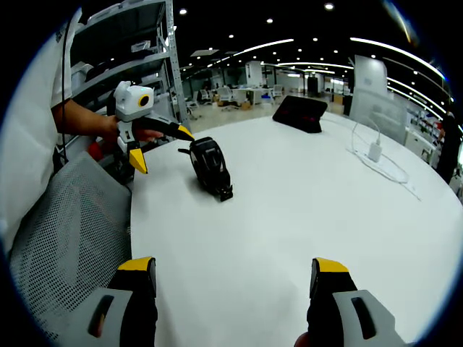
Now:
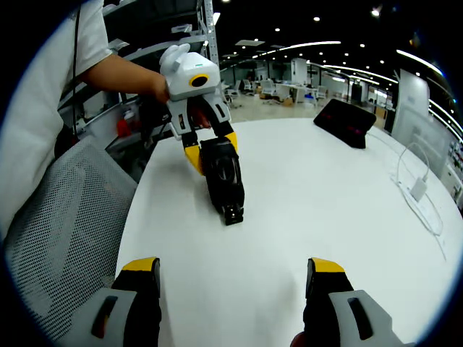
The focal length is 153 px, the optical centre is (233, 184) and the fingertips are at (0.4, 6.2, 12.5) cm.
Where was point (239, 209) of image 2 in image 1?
[228, 187]
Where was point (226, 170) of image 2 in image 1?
[216, 158]
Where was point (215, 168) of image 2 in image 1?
[207, 157]
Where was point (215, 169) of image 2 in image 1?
[207, 158]
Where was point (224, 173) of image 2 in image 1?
[214, 160]
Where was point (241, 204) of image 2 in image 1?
[229, 184]
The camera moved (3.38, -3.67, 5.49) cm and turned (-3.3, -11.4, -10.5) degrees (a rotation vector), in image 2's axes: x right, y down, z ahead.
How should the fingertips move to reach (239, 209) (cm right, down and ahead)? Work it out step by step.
Same point in image 1: (228, 187)
Lens distortion: small
Corrected for the turn = (228, 187) rotated by (3.3, 11.4, 10.5) degrees = (259, 180)
Disparity in y = 180 - 209 = -29 px
Pixels from centre = 180 - 184 = -4 px
Depth = (focal length × move down - pixels from centre × move ahead) / disparity = (153 × (-3.67) - (-4) × 5.49) / (-29) = (-561.51 - (-21.96)) / (-29) = -539.55 / (-29) = 18.6 cm
Right of the camera = (x - centre x) × depth / focal length = (239 - 233) × 18.6 / 153 = 0.7 cm
Down from the camera = (y - centre y) × depth / focal length = (209 - 184) × 18.6 / 153 = 3.0 cm
From the fingertips = (right, down, depth) - fingertips = (0.7, 3.0, 18.6) - (0.4, 6.2, 12.5) = (0.3, -3.2, 6.1) cm
Between the fingers? no
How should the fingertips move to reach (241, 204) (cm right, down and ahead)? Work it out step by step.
Same point in image 1: (229, 184)
Lens distortion: small
Corrected for the turn = (229, 184) rotated by (3.3, 11.4, 10.5) degrees = (260, 177)
Disparity in y = 177 - 204 = -27 px
Pixels from centre = 177 - 184 = -7 px
Depth = (focal length × move down - pixels from centre × move ahead) / disparity = (153 × (-3.67) - (-7) × 5.49) / (-27) = (-561.51 - (-38.43)) / (-27) = -523.08 / (-27) = 19.4 cm
Right of the camera = (x - centre x) × depth / focal length = (241 - 233) × 19.4 / 153 = 1.0 cm
Down from the camera = (y - centre y) × depth / focal length = (204 - 184) × 19.4 / 153 = 2.5 cm
From the fingertips = (right, down, depth) - fingertips = (1.0, 2.5, 19.4) - (0.4, 6.2, 12.5) = (0.6, -3.7, 6.9) cm
Between the fingers? no
